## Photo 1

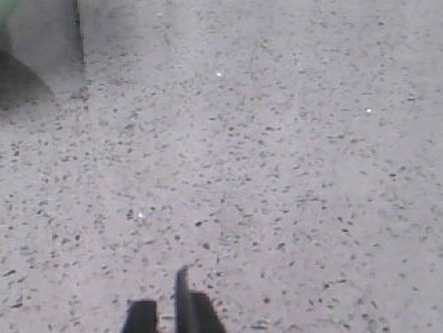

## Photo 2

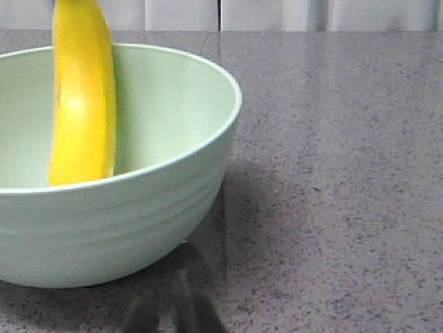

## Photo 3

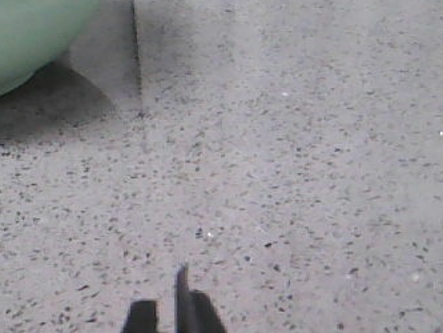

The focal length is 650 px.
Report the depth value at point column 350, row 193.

9.6 inches

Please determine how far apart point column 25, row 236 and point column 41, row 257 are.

0.5 inches

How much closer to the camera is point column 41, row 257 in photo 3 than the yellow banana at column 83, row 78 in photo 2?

7.5 inches

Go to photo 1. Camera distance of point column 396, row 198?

9.1 inches

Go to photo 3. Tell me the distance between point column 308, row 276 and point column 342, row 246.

0.8 inches

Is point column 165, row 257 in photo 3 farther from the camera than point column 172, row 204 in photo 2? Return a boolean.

False

